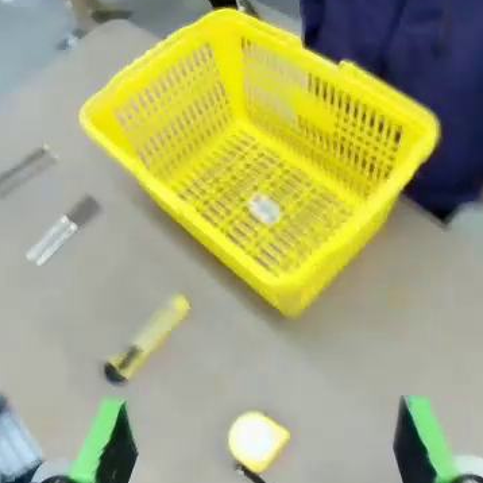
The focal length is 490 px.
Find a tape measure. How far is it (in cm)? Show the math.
Position in the image: (258, 440)
Edge pixels: (228, 447), (277, 458)
Apparent span = √((277 - 228)² + (458 - 447)²) = 50 px
True span ≈ 5.7 cm
Distance from the camera = focal length · true span / apparent span = 490 · 5.7 / 50 = 55.9 cm
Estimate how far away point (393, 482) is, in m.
0.503
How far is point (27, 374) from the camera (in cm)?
61.8
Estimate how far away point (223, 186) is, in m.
0.707
